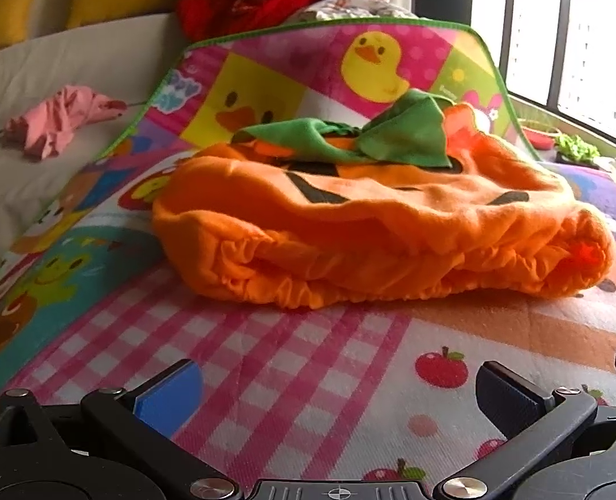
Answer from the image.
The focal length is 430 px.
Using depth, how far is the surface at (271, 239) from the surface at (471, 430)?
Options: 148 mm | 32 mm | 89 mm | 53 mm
148 mm
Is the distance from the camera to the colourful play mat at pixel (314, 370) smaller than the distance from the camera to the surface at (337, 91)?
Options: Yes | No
Yes
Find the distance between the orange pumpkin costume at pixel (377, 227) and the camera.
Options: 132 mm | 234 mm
234 mm
